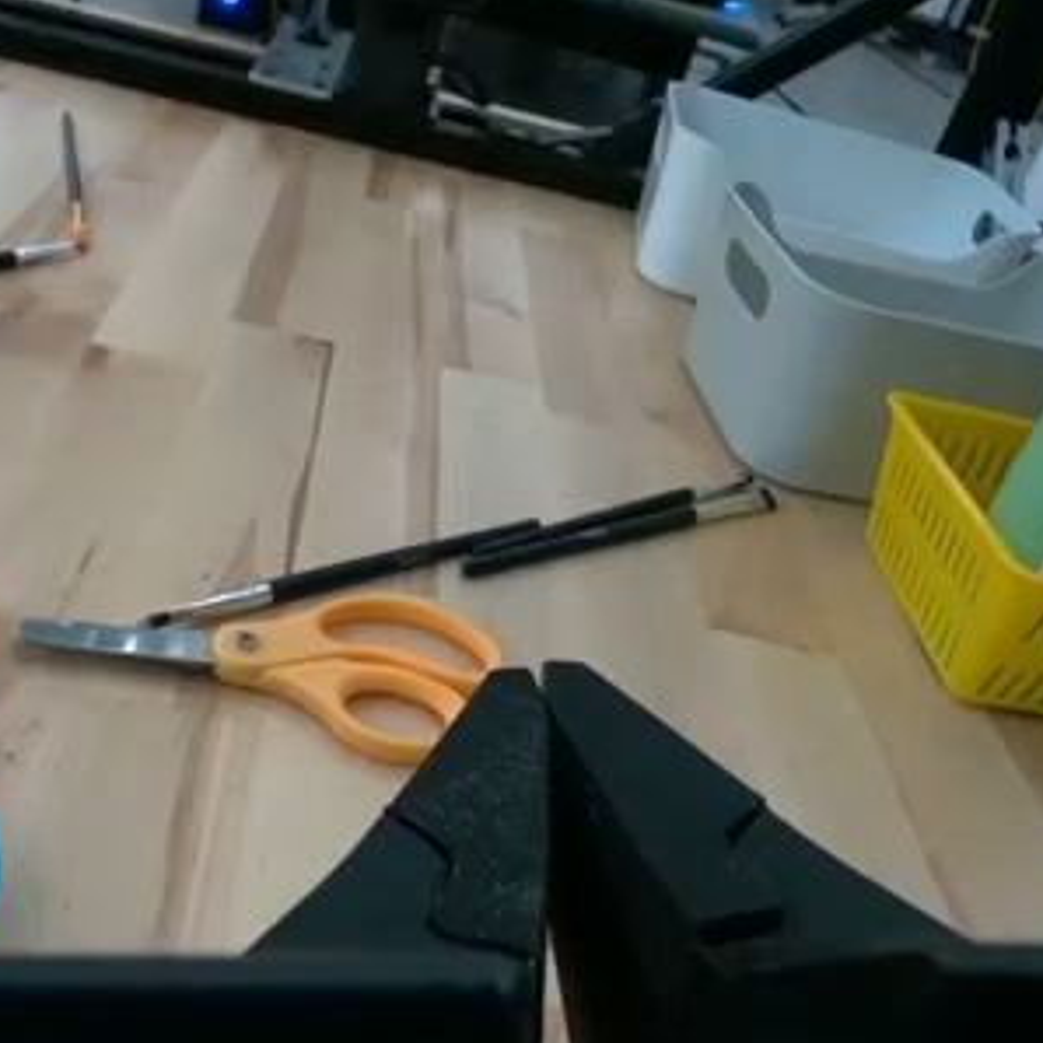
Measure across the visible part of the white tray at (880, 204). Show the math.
True size ≈ 18.8 cm
Opposite edges: (644, 178), (1003, 272)
Apparent size = √((1003 - 644)² + (272 - 178)²) = 371 px
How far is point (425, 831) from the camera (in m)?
0.071
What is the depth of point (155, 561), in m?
0.317
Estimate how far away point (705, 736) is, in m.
0.309
